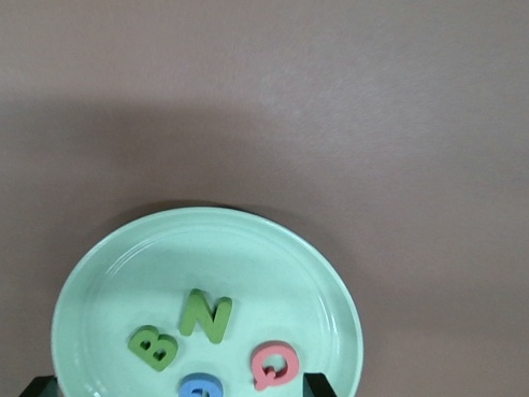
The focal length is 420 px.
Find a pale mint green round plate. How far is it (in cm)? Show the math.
Pixel: (94, 292)
Endpoints: (52, 345), (362, 345)
Size in the image = 362 - 52 = 310 px
True size ≈ 19.7 cm
Depth = focal length · true size / size in the image = 420 · 19.7 / 310 = 26.7 cm
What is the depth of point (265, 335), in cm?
28.3
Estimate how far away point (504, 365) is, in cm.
28.1
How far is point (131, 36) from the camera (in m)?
0.242
